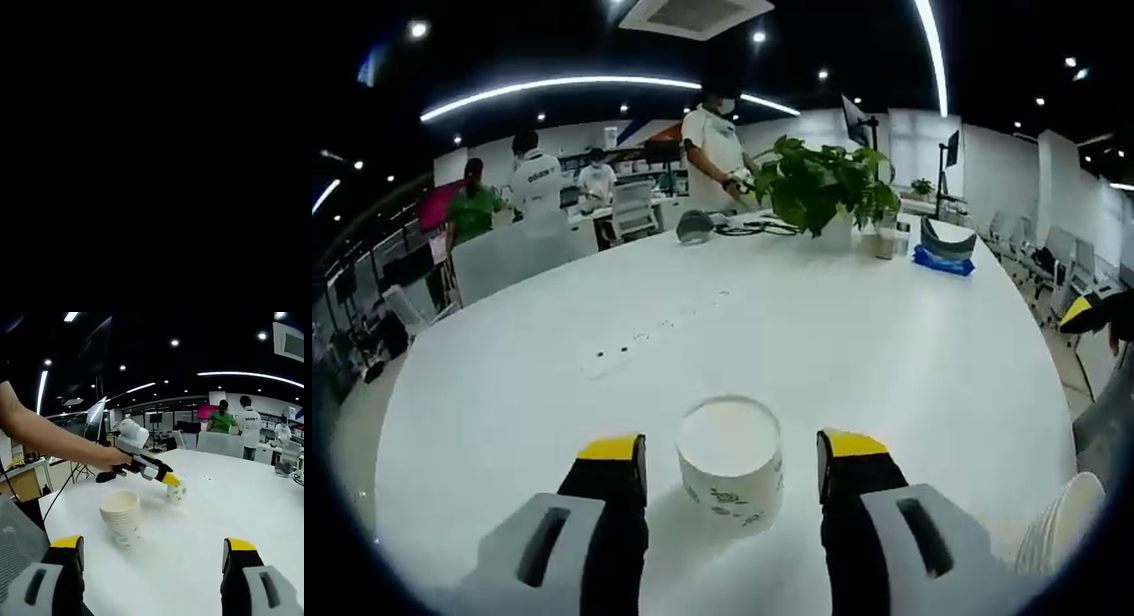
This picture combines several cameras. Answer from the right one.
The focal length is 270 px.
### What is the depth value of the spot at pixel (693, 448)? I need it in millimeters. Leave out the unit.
117

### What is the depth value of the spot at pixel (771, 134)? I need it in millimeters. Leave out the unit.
5406

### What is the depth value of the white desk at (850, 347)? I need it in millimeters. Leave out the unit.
311

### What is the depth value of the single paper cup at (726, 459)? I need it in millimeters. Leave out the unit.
110

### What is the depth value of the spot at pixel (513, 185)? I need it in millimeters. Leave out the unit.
1325

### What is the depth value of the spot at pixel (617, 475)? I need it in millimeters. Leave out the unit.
72

